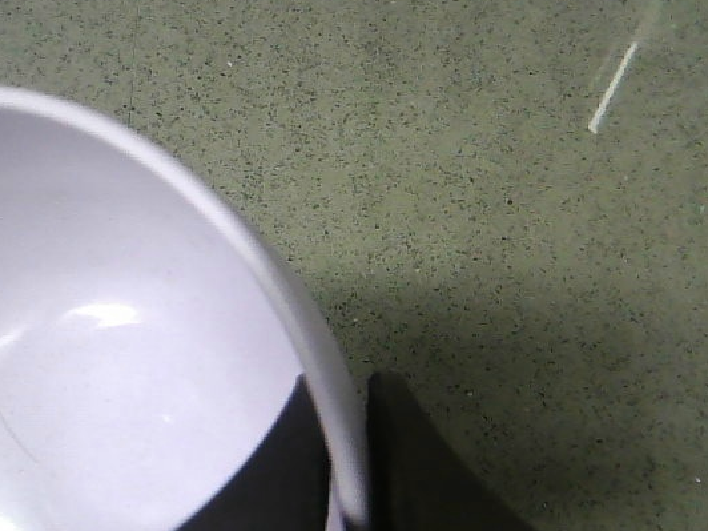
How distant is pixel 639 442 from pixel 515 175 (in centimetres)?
16.7

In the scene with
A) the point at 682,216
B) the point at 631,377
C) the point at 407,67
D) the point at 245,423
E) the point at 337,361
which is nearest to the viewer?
the point at 337,361

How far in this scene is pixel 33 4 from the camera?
0.46 meters

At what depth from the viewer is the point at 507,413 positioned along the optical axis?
14.05 inches

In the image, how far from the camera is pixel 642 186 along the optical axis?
0.40m

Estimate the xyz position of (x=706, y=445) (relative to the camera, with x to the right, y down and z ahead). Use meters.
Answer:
(0.184, 0.094, 0.349)

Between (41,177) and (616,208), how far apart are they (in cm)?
34.1

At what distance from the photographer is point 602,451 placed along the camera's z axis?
349mm

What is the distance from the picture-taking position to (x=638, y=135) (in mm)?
416

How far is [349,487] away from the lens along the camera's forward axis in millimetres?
93

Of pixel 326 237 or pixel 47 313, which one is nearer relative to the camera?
pixel 47 313

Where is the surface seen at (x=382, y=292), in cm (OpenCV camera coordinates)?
(1.7, 1.5, 38.1)

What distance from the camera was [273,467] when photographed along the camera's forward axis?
84mm

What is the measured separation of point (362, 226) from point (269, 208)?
5.7 centimetres

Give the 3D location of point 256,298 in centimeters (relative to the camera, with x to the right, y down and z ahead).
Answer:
(-2.2, 0.8, 15.0)

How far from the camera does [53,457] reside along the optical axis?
0.16 meters

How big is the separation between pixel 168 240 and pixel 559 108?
1.104 feet

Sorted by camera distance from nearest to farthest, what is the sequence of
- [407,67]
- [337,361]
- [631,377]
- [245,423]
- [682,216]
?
[337,361] < [245,423] < [631,377] < [682,216] < [407,67]

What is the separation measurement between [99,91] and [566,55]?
308 mm

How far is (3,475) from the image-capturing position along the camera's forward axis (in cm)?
15.6

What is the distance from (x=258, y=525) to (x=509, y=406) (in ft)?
1.00

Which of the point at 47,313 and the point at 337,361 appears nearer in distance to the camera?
the point at 337,361

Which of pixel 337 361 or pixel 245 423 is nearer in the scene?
pixel 337 361
